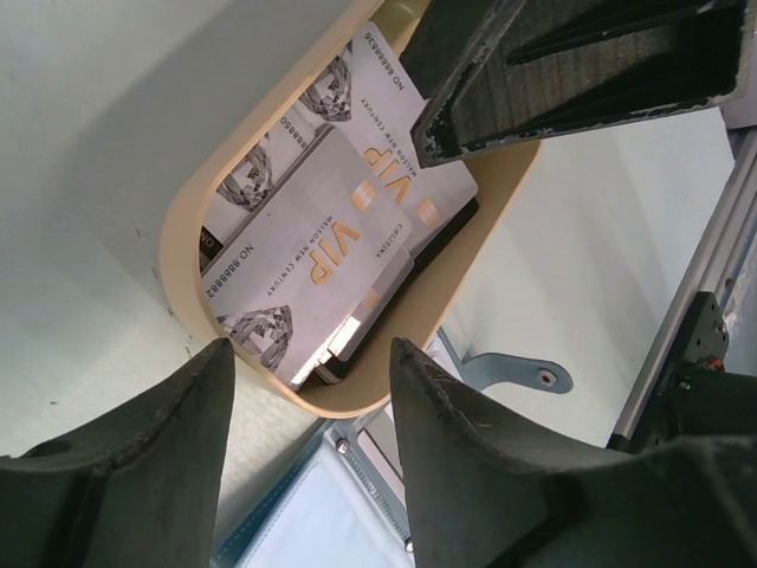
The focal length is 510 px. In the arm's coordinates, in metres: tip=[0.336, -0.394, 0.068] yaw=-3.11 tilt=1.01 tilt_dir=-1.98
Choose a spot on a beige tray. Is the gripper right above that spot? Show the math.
Beige tray: pixel (343, 401)
Spot straight below the gripper: (261, 337)
Error right in the image ≈ 0.024 m
Error up in the image ≈ -0.024 m
Image right, in the arm's axes = (cos(yaw), sin(yaw)) = (cos(-3.11), sin(-3.11)) = (-1.000, -0.032)
Image up, in the arm's axes = (-sin(yaw), cos(yaw)) = (0.032, -1.000)
Move = error right · image right + error up · image up = 0.024 · (-1.000, -0.032) + (-0.024) · (0.032, -1.000) = (-0.025, 0.023) m
New position = tip + move = (0.336, -0.394) + (-0.025, 0.023) = (0.311, -0.371) m
Length of the move = √((-0.025)² + 0.023²) = 0.034 m
Lined up (within 0.02 m)? 0.034 ≥ 0.02, so no
